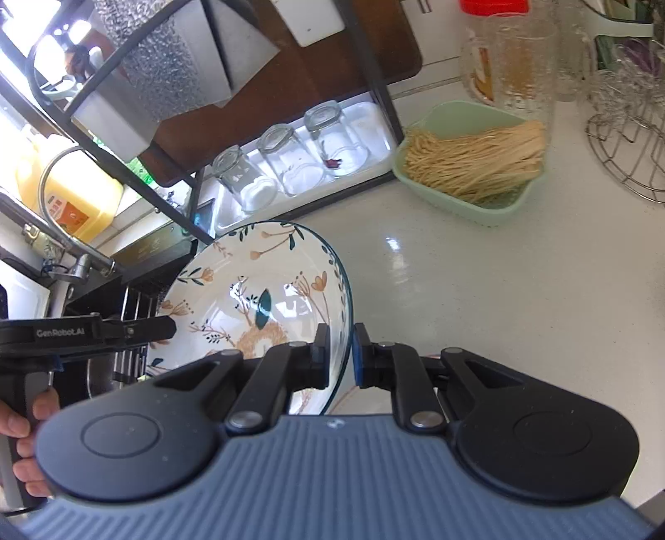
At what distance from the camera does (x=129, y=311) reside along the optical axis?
1.712 ft

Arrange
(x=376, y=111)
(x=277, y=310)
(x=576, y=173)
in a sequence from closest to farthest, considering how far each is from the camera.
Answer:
1. (x=277, y=310)
2. (x=576, y=173)
3. (x=376, y=111)

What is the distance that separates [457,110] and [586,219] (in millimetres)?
188

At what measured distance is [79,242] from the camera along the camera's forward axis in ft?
1.613

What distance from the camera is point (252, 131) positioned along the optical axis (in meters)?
0.371

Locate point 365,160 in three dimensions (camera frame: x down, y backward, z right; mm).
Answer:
(-120, -371, 35)

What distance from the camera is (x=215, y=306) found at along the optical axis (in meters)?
0.218

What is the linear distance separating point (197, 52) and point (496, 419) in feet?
1.013

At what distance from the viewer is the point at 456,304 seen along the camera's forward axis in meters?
0.267

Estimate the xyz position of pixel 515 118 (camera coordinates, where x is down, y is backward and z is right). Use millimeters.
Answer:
(-144, -258, 186)

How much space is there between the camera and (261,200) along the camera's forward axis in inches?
16.79

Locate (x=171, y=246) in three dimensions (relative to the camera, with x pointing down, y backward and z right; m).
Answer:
(-0.020, -0.498, -0.300)

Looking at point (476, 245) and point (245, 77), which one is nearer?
point (245, 77)

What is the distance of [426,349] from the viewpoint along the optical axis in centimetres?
25.9

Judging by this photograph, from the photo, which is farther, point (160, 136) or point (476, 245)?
point (160, 136)

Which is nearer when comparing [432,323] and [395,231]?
[432,323]

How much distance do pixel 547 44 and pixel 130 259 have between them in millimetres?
773

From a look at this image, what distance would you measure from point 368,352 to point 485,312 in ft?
0.646

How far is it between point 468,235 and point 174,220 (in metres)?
0.348

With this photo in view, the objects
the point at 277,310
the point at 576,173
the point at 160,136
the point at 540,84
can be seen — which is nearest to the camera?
the point at 277,310

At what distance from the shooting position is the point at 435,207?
1.059 ft

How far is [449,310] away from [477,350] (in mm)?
46

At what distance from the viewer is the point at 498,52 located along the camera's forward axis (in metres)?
0.245
